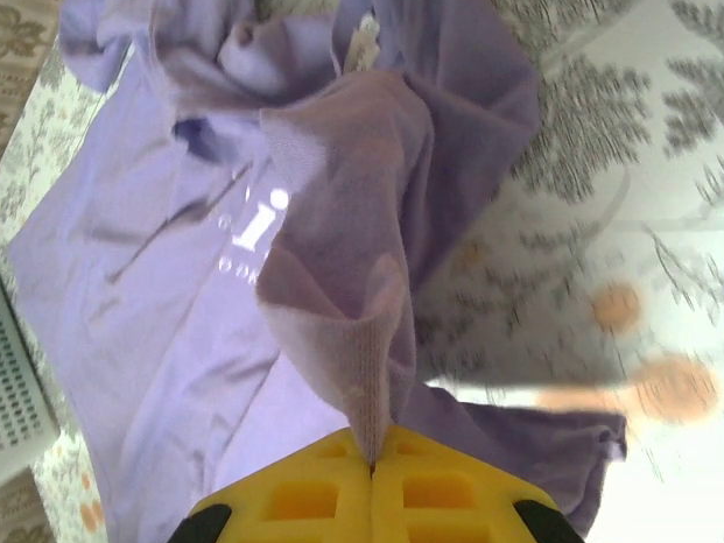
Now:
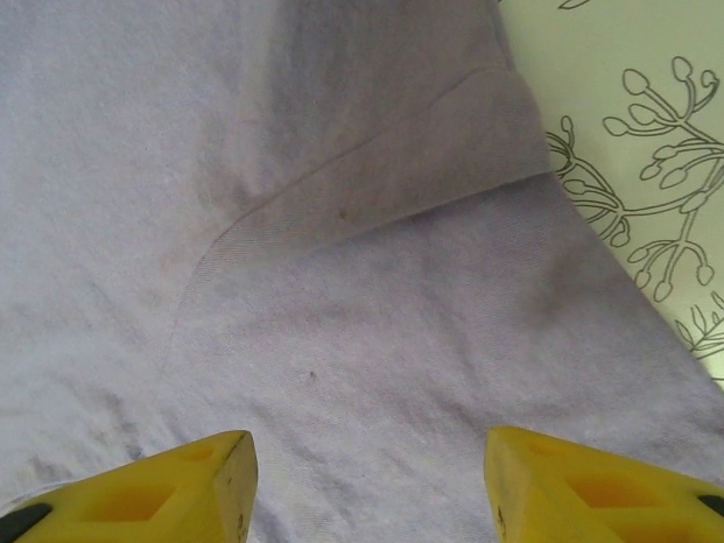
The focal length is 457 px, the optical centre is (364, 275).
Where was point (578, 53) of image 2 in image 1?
out of view
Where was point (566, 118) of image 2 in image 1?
out of view
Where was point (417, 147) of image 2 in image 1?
out of view
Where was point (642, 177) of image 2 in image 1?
out of view
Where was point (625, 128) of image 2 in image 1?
out of view
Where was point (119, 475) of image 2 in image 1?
on the gripper
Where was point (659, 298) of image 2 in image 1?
out of view
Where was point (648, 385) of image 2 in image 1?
out of view
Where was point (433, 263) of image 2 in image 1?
out of view
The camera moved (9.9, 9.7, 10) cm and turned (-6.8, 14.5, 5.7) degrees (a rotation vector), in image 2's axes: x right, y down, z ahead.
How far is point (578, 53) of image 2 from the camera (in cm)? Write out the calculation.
Match in image 1: out of view, so can't triangulate
Depth ≈ 10.0 cm
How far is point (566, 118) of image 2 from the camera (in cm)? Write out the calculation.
Match in image 1: out of view, so can't triangulate
Depth ≈ 10.5 cm
